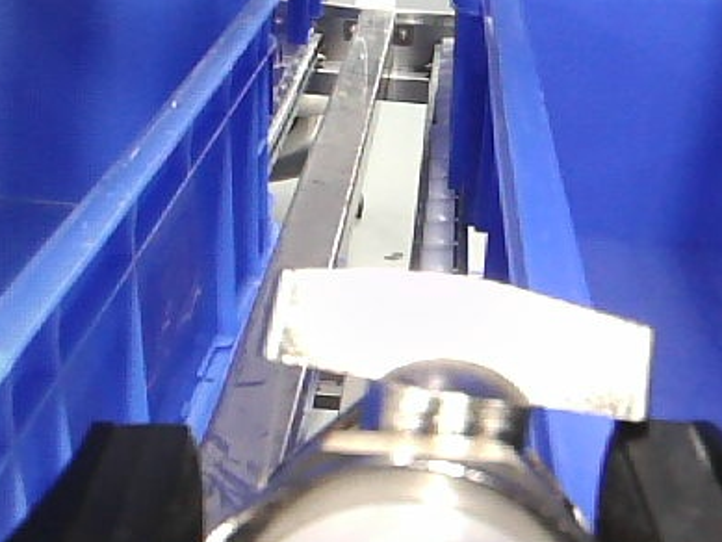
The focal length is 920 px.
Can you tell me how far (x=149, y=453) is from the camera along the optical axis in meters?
0.105

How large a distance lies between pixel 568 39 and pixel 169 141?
316 mm

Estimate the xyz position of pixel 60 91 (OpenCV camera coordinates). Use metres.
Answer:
(-0.187, -0.112, 0.588)

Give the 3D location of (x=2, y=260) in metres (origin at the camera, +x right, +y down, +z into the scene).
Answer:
(-0.210, -0.006, 0.560)

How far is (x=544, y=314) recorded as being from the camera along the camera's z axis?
116 millimetres

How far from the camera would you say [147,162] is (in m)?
0.330

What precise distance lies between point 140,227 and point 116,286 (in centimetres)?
2.7

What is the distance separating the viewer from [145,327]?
36.6cm

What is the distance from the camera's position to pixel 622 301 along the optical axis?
56.4cm

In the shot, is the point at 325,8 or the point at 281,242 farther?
the point at 325,8

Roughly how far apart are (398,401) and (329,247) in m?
0.478

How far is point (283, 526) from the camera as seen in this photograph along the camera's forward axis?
0.094 metres

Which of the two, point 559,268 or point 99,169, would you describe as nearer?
point 559,268

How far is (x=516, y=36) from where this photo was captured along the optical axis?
452 millimetres

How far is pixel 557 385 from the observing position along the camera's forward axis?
11.4cm

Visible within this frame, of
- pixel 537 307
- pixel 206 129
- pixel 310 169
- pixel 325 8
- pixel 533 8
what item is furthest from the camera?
pixel 325 8

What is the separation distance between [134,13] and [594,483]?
450 millimetres

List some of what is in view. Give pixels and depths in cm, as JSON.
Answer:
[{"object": "silver valve", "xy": [427, 437], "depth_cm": 10.8}]
